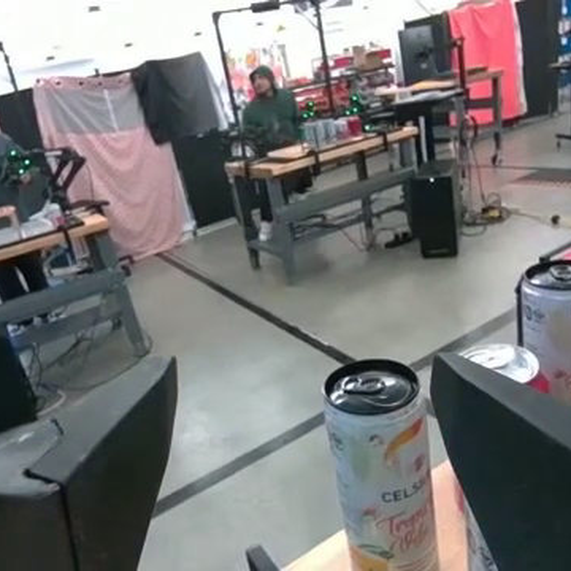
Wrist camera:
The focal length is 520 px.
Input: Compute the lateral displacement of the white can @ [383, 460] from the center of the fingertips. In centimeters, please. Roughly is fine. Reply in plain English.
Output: Laterally, the white can @ [383, 460] lies away from the gripper tips by 5cm to the right.
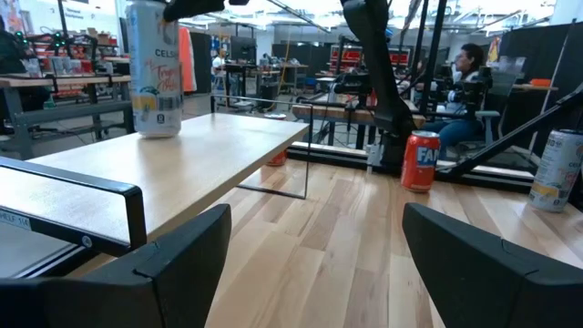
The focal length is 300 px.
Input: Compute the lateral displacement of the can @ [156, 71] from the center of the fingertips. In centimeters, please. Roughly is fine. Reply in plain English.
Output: Laterally, the can @ [156, 71] lies away from the gripper tips by 17cm to the left.
